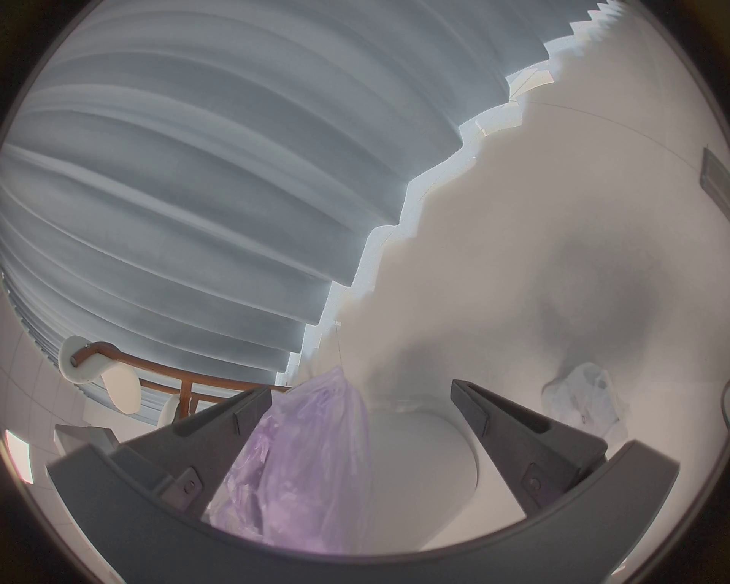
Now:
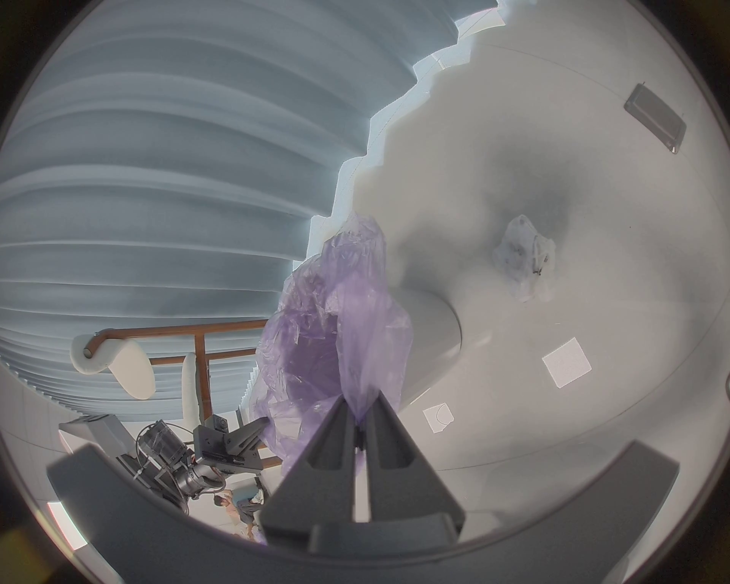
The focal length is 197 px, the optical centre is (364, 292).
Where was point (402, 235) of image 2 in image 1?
[425, 334]
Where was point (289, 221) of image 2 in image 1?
[307, 282]
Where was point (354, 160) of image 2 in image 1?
[384, 228]
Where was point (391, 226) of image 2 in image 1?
[414, 319]
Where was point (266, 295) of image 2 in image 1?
[272, 351]
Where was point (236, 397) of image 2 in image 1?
hidden
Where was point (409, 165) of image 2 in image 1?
[445, 245]
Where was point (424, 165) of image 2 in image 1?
[465, 250]
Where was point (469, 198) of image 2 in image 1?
[519, 304]
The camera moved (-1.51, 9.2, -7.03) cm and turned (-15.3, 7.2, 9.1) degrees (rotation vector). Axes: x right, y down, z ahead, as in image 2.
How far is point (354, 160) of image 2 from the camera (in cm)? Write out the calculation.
Same point in image 1: (384, 228)
Lens distortion: too large to triangulate
Estimated depth ≈ 53.6 cm
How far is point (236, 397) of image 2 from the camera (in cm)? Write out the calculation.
Same point in image 1: hidden, so can't triangulate
Estimated depth ≈ 180.2 cm
